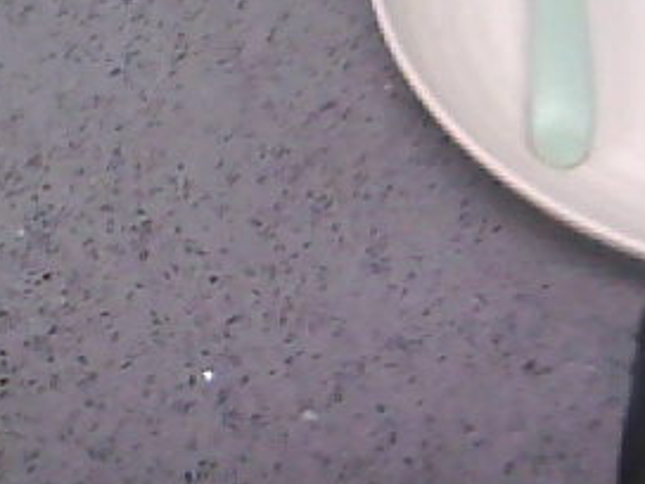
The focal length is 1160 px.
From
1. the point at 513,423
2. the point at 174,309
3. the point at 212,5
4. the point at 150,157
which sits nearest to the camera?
the point at 513,423

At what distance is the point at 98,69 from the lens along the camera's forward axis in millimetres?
354

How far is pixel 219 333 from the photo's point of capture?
1.017 feet

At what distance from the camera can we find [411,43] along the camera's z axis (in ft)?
1.048

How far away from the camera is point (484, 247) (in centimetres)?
31.6

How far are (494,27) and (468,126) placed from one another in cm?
4.8

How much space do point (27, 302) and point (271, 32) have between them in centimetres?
11.0

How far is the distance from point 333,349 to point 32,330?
0.081 m

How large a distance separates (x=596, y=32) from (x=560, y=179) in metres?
0.057

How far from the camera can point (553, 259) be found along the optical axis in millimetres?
313

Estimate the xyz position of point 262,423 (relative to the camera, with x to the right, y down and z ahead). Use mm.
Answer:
(-15, 45, 297)

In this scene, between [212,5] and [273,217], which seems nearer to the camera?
[273,217]

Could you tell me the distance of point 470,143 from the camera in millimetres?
296

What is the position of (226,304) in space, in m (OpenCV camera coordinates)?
(-0.025, 0.016, 0.314)

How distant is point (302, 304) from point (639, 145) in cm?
10.4

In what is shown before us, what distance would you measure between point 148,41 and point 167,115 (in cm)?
2.9

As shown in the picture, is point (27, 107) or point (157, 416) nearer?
point (157, 416)

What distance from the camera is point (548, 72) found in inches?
12.72

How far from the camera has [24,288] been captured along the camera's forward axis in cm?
32.1

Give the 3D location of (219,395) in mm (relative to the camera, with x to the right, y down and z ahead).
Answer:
(-26, 38, 302)

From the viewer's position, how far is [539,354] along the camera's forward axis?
0.985 feet

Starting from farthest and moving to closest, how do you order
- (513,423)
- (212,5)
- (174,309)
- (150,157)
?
(212,5) > (150,157) > (174,309) > (513,423)
